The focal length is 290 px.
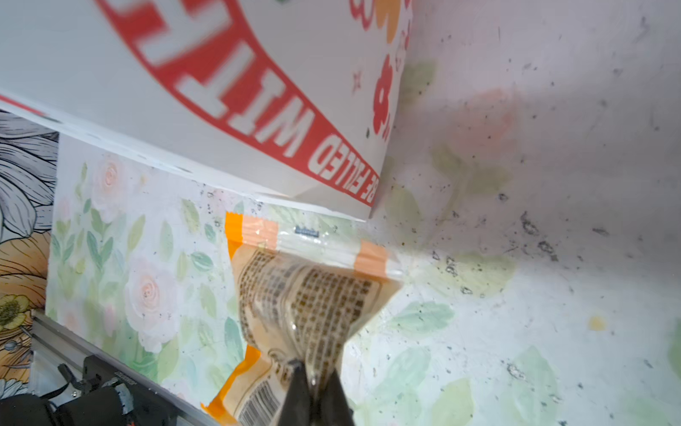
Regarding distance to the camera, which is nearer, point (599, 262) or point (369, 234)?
point (599, 262)

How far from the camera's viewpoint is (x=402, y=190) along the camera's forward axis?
0.734 ft

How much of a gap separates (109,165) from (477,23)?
471 millimetres

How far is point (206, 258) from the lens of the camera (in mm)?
303

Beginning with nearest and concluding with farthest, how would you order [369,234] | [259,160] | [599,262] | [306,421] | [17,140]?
[306,421], [259,160], [599,262], [369,234], [17,140]

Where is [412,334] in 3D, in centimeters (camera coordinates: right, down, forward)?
(5.2, 8.4, 21.6)

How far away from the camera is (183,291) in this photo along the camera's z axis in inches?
12.44

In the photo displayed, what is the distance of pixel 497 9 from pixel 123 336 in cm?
51.3

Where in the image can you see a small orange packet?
(303,297)

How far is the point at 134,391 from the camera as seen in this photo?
12.99 inches

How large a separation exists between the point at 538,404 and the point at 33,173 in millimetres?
749

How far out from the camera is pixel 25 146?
455 millimetres

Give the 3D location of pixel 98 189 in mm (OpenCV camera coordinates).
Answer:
(-365, -32, 400)

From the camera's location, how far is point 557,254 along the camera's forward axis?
186mm

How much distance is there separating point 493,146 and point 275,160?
0.547 ft

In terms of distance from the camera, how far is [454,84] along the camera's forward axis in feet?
0.70

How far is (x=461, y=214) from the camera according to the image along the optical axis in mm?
208

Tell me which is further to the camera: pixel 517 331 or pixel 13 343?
pixel 13 343
